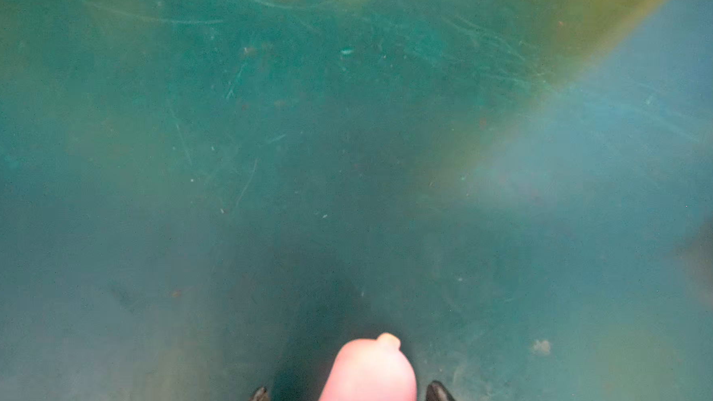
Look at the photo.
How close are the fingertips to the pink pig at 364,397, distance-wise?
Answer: 0.5 in.
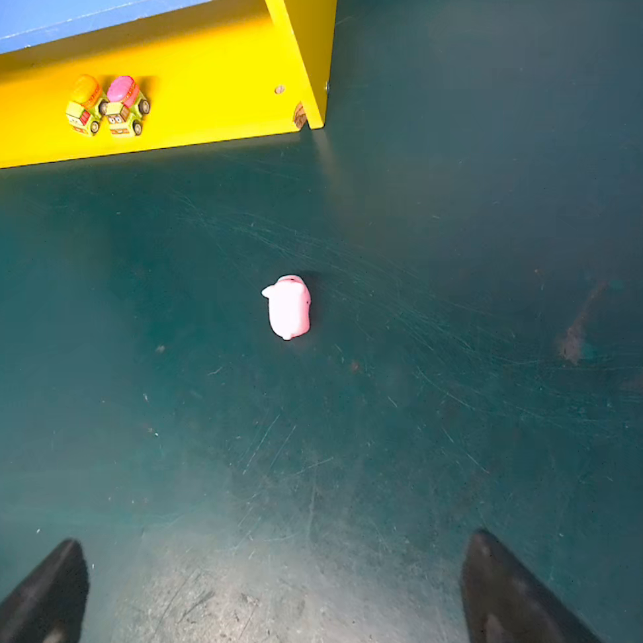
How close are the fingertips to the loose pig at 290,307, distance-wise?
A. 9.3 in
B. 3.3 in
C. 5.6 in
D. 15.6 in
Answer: A
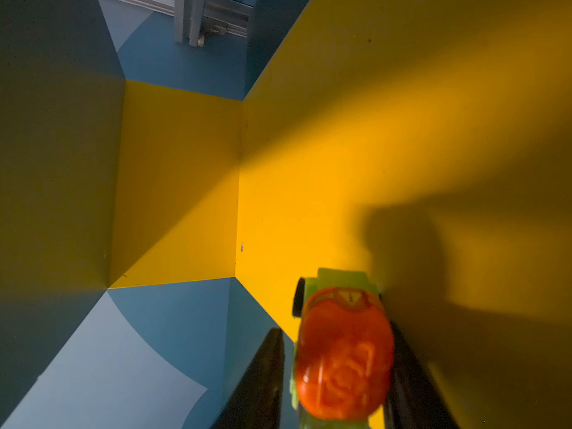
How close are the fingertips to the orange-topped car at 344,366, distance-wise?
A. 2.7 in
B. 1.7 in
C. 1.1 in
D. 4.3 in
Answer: C
